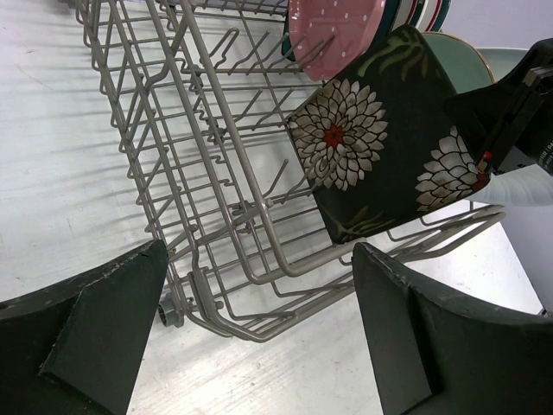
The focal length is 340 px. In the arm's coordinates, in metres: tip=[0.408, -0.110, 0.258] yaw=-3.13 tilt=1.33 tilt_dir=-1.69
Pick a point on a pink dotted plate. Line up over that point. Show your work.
Pink dotted plate: pixel (352, 21)
Where the gripper would land: (194, 284)
Error right in the image ≈ 0.151 m
Error up in the image ≈ 0.323 m
Image right, in the arm's axes = (cos(yaw), sin(yaw)) = (cos(-3.13), sin(-3.13)) = (-1.000, -0.012)
Image up, in the arm's axes = (-sin(yaw), cos(yaw)) = (0.012, -1.000)
Move = error right · image right + error up · image up = 0.151 · (-1.000, -0.012) + 0.323 · (0.012, -1.000) = (-0.147, -0.325) m
New position = tip + move = (0.408, -0.110) + (-0.147, -0.325) = (0.261, -0.435) m
Distance to move = √((-0.147)² + (-0.325)²) = 0.357 m
Already lined up (within 0.02 m)? 0.357 ≥ 0.02, so no
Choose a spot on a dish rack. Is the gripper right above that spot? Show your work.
Dish rack: pixel (200, 86)
Where the gripper would land: (194, 284)
Error right in the image ≈ 0.013 m
Error up in the image ≈ 0.264 m
Image right, in the arm's axes = (cos(yaw), sin(yaw)) = (cos(-3.13), sin(-3.13)) = (-1.000, -0.012)
Image up, in the arm's axes = (-sin(yaw), cos(yaw)) = (0.012, -1.000)
Move = error right · image right + error up · image up = 0.013 · (-1.000, -0.012) + 0.264 · (0.012, -1.000) = (-0.010, -0.264) m
New position = tip + move = (0.408, -0.110) + (-0.010, -0.264) = (0.398, -0.374) m
Distance to move = √((-0.010)² + (-0.264)²) = 0.264 m
Lined up (within 0.02 m)? 0.264 ≥ 0.02, so no
